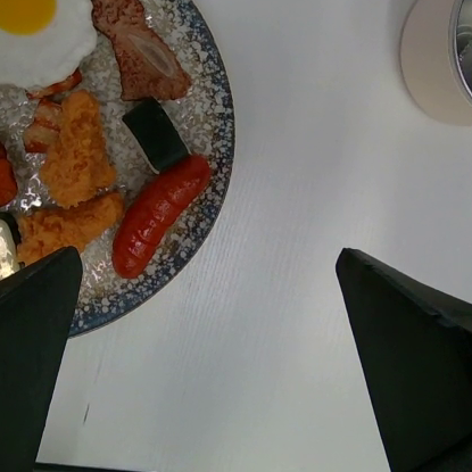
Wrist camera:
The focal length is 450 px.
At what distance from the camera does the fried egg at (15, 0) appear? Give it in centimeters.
25.5 cm
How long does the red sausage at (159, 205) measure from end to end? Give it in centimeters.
8.9 cm
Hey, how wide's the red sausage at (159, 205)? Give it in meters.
0.028 m
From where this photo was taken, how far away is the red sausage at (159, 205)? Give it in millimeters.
280 mm
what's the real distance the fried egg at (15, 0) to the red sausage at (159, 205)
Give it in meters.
0.146 m
